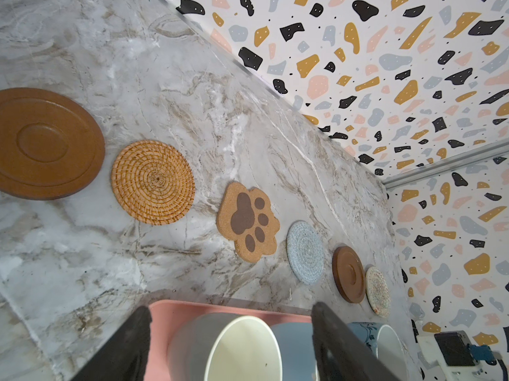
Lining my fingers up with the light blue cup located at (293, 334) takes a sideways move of 0.082 metres right.
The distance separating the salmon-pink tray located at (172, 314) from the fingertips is 0.191 metres.
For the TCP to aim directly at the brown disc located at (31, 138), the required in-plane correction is 0.192 metres left and 0.031 metres up.
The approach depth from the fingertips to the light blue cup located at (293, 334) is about 0.118 metres.
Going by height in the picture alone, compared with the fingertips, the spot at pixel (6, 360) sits lower.
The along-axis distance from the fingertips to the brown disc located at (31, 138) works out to 0.162 metres.
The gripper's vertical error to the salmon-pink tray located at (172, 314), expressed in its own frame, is 0.144 metres down.
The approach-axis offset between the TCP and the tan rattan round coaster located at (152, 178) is 0.203 metres.
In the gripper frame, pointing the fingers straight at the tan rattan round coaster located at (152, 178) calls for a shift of 0.095 metres left and 0.029 metres down.
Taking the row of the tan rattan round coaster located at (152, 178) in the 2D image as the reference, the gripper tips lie below it.
